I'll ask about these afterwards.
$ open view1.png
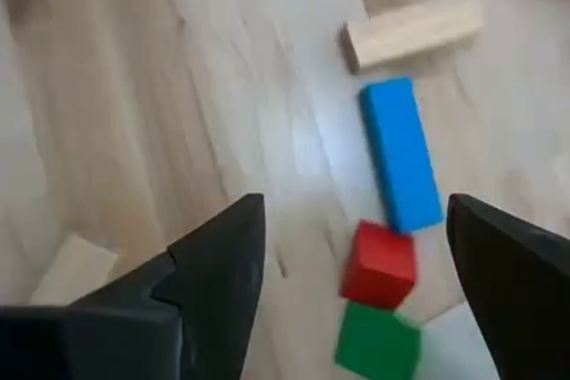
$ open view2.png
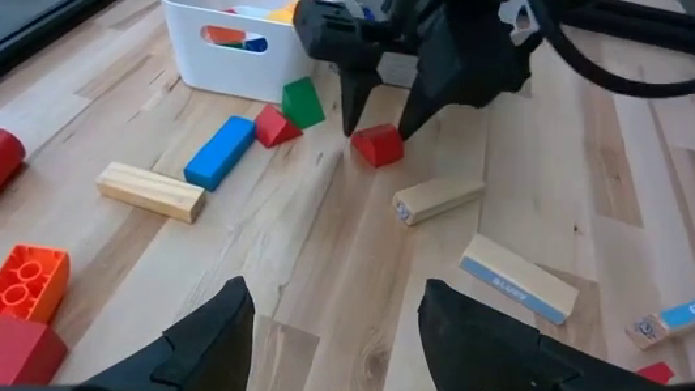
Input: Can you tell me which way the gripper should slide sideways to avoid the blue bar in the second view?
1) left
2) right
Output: 2
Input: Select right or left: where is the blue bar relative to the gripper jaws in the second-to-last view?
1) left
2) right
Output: 2
